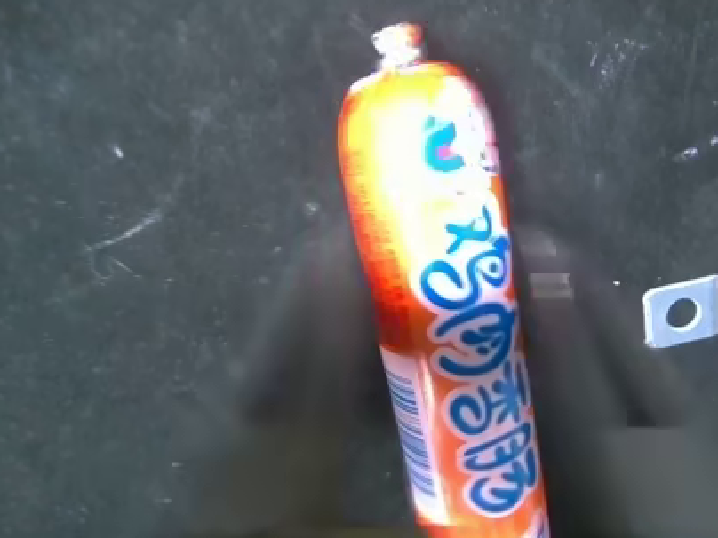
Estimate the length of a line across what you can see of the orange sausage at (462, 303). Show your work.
Physical size ≈ 2.8 cm
Edges: (374, 318), (516, 295)
Apparent size = √((516 − 374)² + (318 − 295)²) = 144 px
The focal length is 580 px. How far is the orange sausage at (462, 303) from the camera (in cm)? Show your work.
Depth = focal length × physical size ÷ apparent size = 580 × 2.8 ÷ 144 = 11.3 cm
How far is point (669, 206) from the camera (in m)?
0.129
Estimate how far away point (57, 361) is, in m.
0.124
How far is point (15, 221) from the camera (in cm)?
11.5
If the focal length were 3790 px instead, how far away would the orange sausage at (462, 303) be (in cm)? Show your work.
Depth = focal length × physical size ÷ apparent size = 3790 × 2.8 ÷ 144 = 73.7 cm
